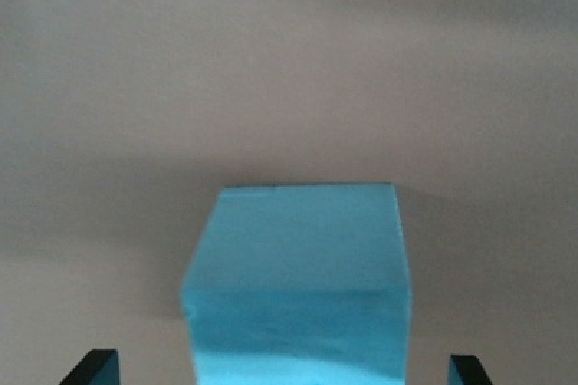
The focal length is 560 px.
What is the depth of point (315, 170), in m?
0.20
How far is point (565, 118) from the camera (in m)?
0.18
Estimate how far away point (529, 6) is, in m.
0.17
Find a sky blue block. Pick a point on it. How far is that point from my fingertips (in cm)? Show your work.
Where the fingertips would meet: at (284, 381), depth ≈ 16.4 cm
Sky blue block: at (298, 312), depth ≈ 15.2 cm
Forward = object depth − fingertip depth = 15.2 − 16.4 = -1.2 cm
Right of the fingertips ≈ 0.5 cm
Down from the fingertips ≈ -2.4 cm
Straight-line distance = √(forward² + right² + down²) = √((-1.2)² + 0.5² + (-2.4)²) = 2.7 cm
